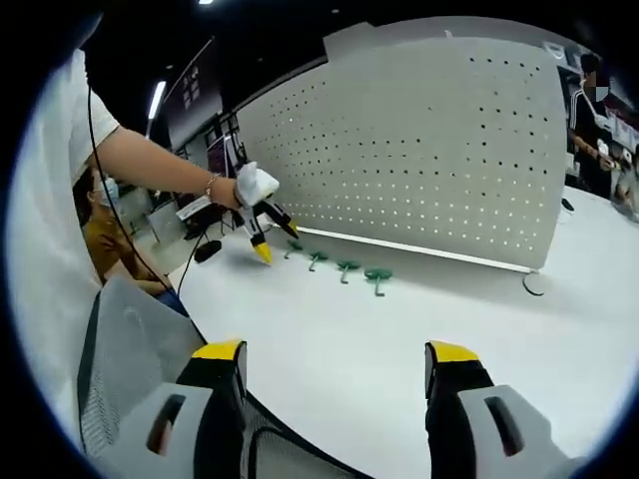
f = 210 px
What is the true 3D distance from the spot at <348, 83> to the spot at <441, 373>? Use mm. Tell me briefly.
390 millimetres
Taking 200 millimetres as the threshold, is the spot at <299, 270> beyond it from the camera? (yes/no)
yes
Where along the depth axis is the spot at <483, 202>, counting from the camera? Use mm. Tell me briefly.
Roughly 259 millimetres.
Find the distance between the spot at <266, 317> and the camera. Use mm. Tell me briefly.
314 millimetres.
